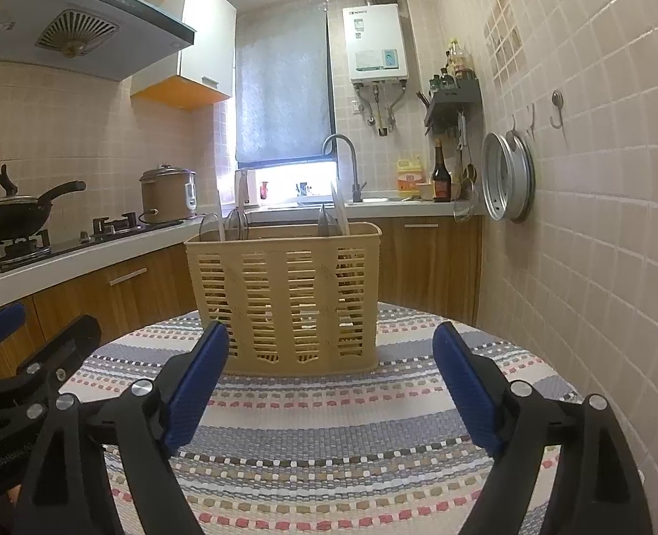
1. What's the camera depth reading for the spot at pixel (307, 111), in mm? Leave out the unit.
1704
2. Find the basket and give the pixel.
(285, 294)
